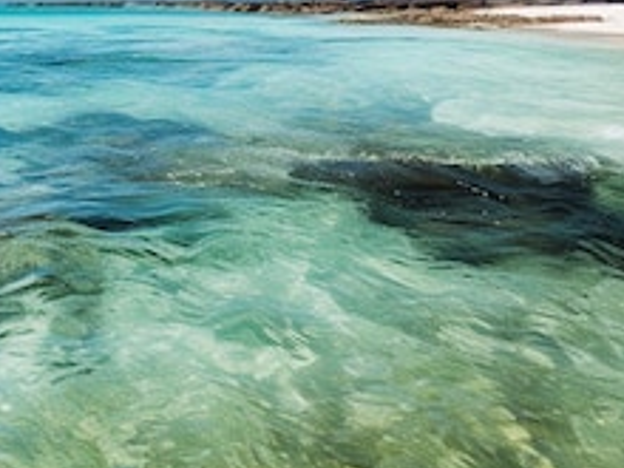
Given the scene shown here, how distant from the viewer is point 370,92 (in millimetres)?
18860

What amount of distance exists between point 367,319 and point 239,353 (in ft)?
3.73

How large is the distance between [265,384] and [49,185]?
18.8 ft

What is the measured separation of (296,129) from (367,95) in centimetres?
529

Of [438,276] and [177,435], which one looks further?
[438,276]

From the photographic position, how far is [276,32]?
50889mm

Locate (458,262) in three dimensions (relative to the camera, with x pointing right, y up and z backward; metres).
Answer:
(1.32, -0.23, -7.06)

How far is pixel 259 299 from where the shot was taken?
637 centimetres

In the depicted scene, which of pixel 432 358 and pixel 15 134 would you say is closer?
pixel 432 358

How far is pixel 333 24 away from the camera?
6227 centimetres

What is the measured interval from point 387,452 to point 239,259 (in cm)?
322

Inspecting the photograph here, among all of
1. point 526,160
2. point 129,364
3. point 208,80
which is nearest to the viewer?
point 129,364

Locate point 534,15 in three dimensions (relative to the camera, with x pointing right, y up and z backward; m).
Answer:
(16.51, 16.74, -55.34)

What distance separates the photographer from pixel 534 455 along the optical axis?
4339 mm

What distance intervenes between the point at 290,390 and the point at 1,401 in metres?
1.88

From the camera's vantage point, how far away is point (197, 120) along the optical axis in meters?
14.5

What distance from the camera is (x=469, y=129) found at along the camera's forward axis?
44.5ft

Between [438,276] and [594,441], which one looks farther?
[438,276]

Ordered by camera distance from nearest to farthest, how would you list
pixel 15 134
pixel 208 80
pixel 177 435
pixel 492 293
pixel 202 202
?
1. pixel 177 435
2. pixel 492 293
3. pixel 202 202
4. pixel 15 134
5. pixel 208 80

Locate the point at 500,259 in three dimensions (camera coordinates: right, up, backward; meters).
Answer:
(1.73, -0.20, -7.13)

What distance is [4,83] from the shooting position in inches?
828

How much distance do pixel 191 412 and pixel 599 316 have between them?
3.39 meters

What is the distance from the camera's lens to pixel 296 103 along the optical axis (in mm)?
16799
